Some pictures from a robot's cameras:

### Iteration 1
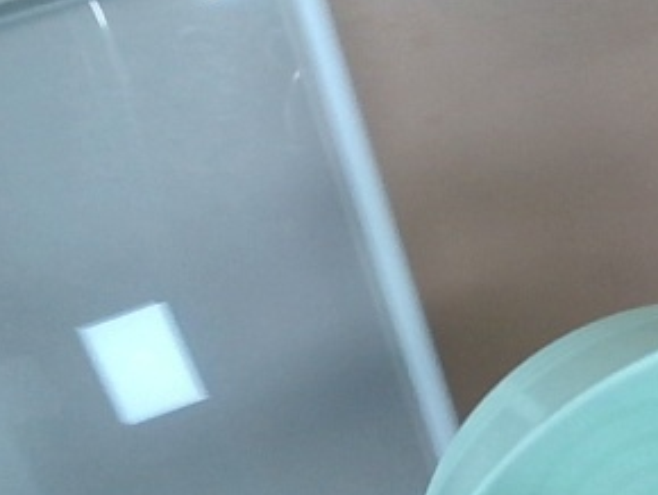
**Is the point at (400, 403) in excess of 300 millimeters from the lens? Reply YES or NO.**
YES

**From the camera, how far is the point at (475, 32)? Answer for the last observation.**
349 millimeters


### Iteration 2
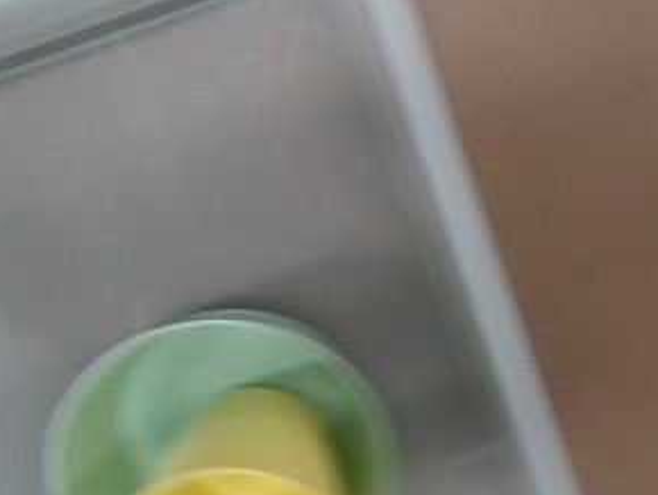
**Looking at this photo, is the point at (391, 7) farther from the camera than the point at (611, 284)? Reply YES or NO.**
NO

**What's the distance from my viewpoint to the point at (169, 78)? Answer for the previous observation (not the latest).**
359 millimeters

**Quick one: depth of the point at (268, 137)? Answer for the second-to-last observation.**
362 millimeters

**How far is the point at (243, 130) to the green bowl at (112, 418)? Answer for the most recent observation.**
130 millimeters

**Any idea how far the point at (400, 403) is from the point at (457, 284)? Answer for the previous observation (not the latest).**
59 millimeters

